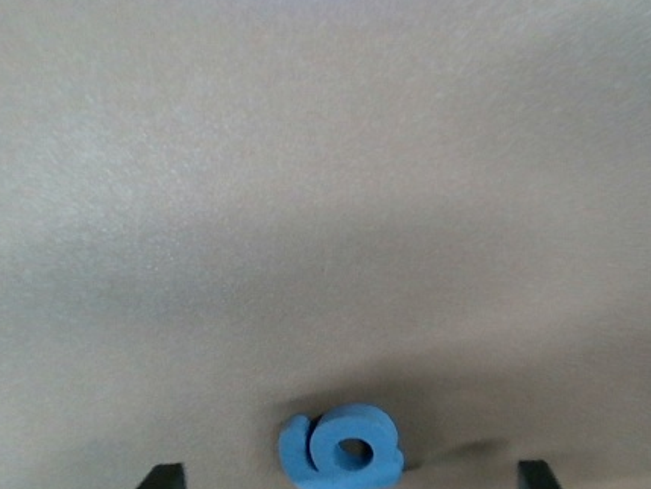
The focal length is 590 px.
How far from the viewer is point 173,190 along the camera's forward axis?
0.539ft

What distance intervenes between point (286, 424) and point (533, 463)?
7.0 cm

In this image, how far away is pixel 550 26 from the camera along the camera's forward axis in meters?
0.14

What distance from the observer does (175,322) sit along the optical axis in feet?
0.56

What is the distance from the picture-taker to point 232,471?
0.18 metres

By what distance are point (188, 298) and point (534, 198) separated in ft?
0.32

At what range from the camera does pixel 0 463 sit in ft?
0.64

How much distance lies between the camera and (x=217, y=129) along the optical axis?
0.16 metres

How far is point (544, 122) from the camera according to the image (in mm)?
140

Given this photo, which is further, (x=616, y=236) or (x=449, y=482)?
(x=449, y=482)

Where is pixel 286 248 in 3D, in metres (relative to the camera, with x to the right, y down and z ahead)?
(-0.010, 0.001, 0.161)

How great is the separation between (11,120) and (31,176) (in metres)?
0.02

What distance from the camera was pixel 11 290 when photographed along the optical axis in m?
0.18

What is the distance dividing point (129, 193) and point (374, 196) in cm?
6.7

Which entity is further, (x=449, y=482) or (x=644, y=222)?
(x=449, y=482)

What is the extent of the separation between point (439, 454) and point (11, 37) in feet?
0.53

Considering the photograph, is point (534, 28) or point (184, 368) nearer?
point (534, 28)

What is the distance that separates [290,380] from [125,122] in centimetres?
8.3

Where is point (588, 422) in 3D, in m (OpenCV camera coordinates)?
(0.072, 0.049, 0.152)

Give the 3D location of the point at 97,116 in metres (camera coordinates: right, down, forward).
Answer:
(-0.060, -0.034, 0.165)

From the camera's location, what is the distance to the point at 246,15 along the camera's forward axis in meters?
0.15
